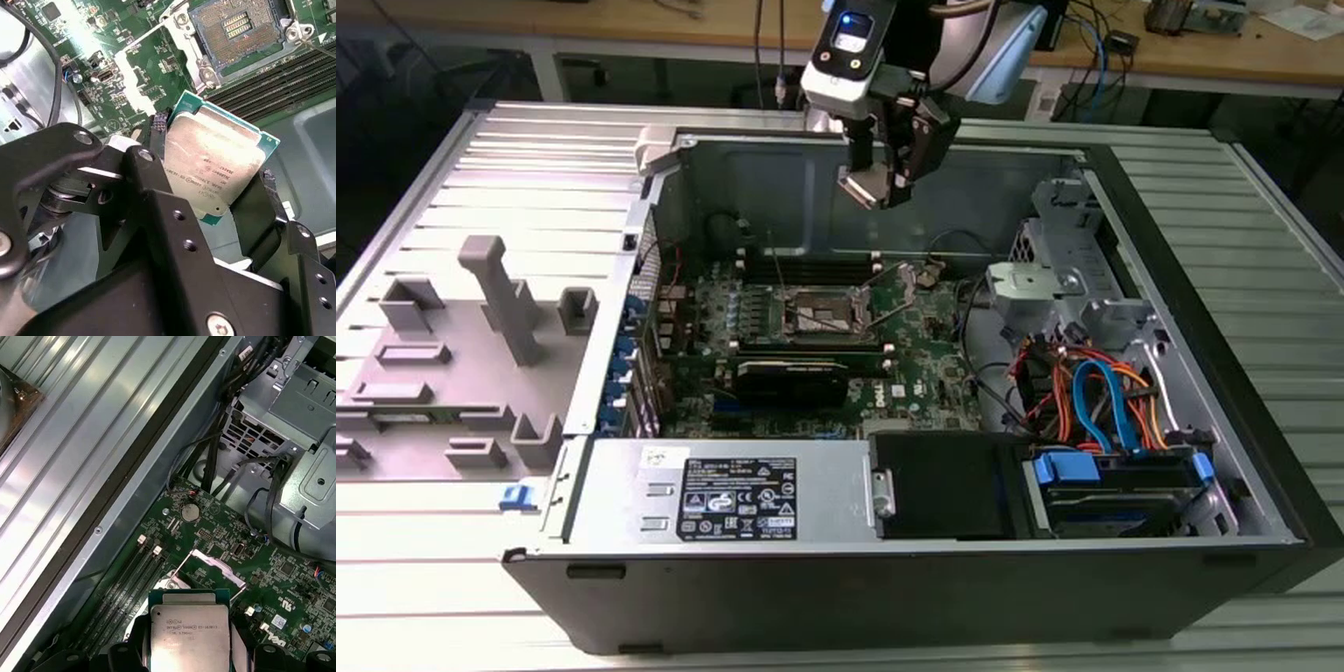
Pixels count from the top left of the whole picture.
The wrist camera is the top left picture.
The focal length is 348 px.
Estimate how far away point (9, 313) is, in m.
0.06
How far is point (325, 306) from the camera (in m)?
0.09
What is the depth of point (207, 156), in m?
0.15
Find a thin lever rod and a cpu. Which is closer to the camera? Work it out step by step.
Thin lever rod: at (331, 54), depth ≈ 27.2 cm
Cpu: at (212, 163), depth ≈ 14.8 cm
Compare the depths: 14.8 < 27.2
Closer to the camera: cpu
